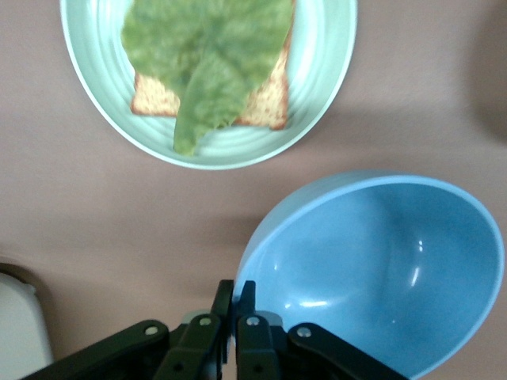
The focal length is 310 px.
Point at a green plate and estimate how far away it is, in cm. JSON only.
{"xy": [325, 23], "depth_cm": 22.1}
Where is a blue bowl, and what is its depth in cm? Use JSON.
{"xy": [383, 257], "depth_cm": 18.8}
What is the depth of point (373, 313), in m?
0.189
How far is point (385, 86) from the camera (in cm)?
24.5
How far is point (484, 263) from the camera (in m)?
0.146
